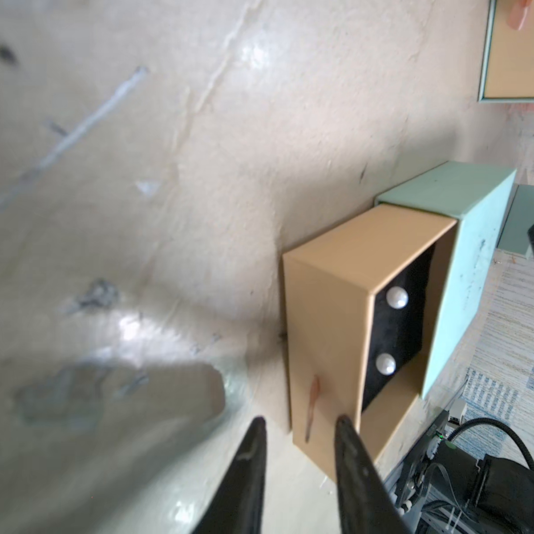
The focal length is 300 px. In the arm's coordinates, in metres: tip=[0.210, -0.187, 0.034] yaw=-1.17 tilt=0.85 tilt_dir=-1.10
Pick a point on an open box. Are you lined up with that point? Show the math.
Open box: at (329, 300)
Spot straight below the gripper: (266, 397)
Gap right in the image ≈ 0.007 m
Gap up in the image ≈ 0.043 m
Image right, in the arm's axes = (cos(yaw), sin(yaw)) = (cos(-1.17), sin(-1.17)) = (0.390, -0.921)
Image up, in the arm's axes = (-sin(yaw), cos(yaw)) = (0.921, 0.390)
Move = gap right · image right + gap up · image up = 0.007 · (0.390, -0.921) + 0.043 · (0.921, 0.390) = (0.042, 0.010) m
Goal = tip + move = (0.210, -0.187) + (0.042, 0.010) = (0.252, -0.177) m
Length of the move = √(0.042² + 0.010²) = 0.043 m
Lined up (within 0.02 m)? 0.043 ≥ 0.02, so no
